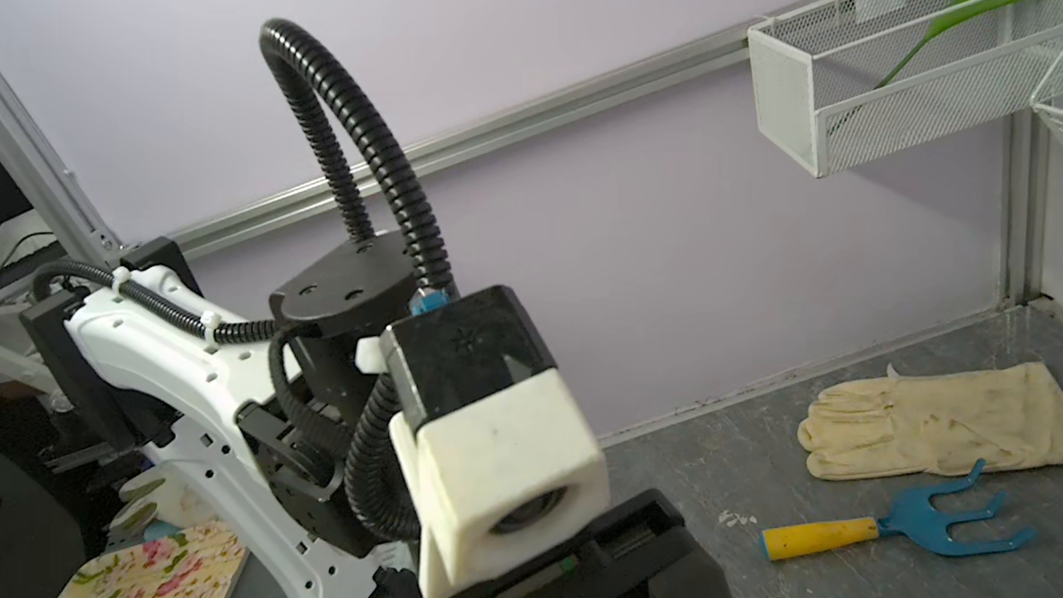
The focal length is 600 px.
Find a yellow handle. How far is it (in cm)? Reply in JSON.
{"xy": [805, 539], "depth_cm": 55.2}
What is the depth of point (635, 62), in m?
0.62
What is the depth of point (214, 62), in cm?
59.7
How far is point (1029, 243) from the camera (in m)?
0.72
